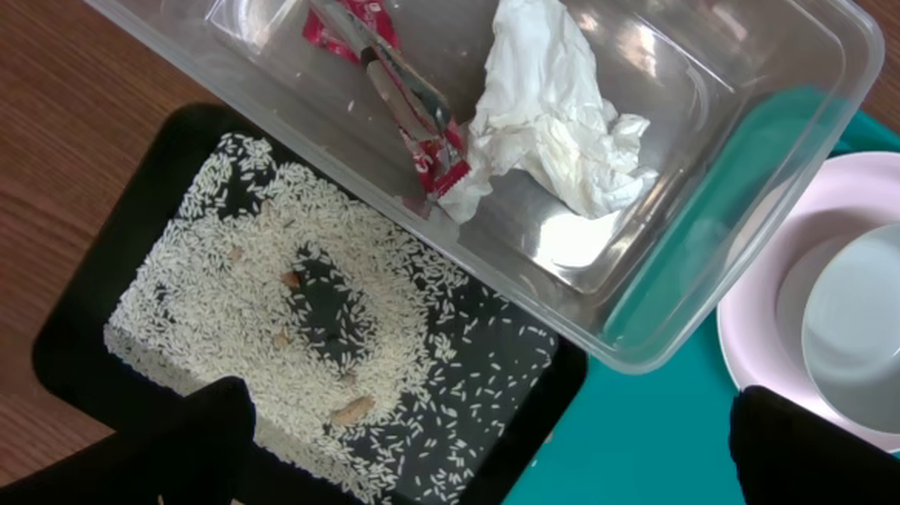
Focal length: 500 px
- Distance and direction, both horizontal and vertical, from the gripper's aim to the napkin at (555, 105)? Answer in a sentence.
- In the plane normal to the approach direction, the tool must move to align with the napkin at (555, 105) by 3.2 centimeters right and 1.6 centimeters up.
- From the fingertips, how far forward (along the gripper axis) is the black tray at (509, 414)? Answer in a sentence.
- Looking down the gripper's axis, the fingertips are behind the black tray at (509, 414) by 16.6 centimeters.
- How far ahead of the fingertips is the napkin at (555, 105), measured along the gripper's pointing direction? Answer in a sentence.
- For the fingertips to be even with the napkin at (555, 105), the arm must advance 19.2 centimeters.
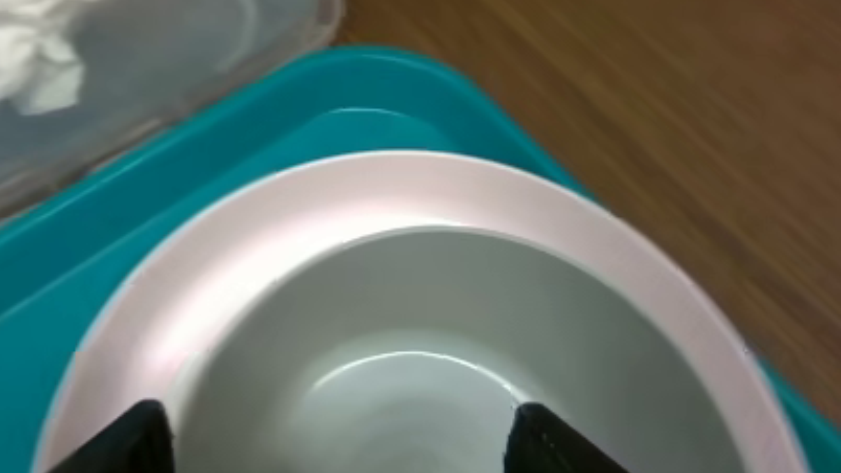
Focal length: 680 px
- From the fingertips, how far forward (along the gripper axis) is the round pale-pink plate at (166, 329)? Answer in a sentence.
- Looking down the gripper's axis, the fingertips are behind the round pale-pink plate at (166, 329) by 7.5 centimeters.
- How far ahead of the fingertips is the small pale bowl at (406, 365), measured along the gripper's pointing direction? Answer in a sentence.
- For the fingertips to be even with the small pale bowl at (406, 365), the arm must advance 8.1 centimeters.
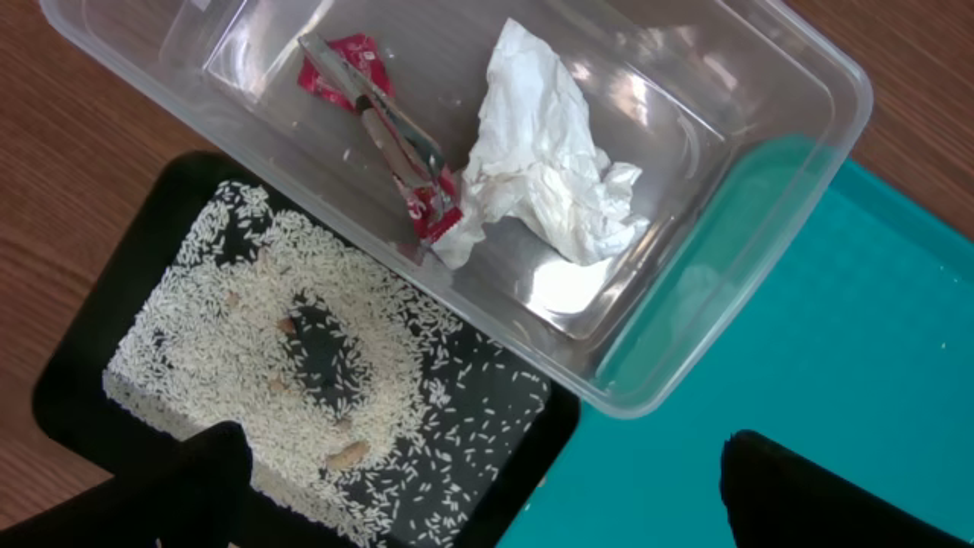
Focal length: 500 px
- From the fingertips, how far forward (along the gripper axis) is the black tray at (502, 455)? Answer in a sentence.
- Looking down the gripper's axis, the fingertips are behind the black tray at (502, 455) by 16.7 centimeters.
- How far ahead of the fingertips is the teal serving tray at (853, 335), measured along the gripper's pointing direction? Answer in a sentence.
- For the fingertips to be even with the teal serving tray at (853, 335), the arm must advance 20.1 centimeters.
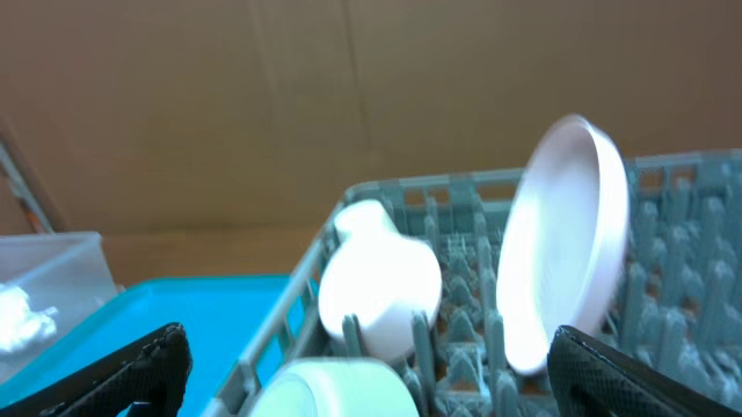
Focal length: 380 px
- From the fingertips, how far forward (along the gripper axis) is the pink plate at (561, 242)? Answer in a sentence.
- Looking down the gripper's axis, the fingertips are behind the pink plate at (561, 242) by 17.5 centimeters.
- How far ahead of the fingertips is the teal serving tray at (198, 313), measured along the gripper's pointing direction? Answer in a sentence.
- For the fingertips to be even with the teal serving tray at (198, 313), the arm must advance 30.2 centimeters.
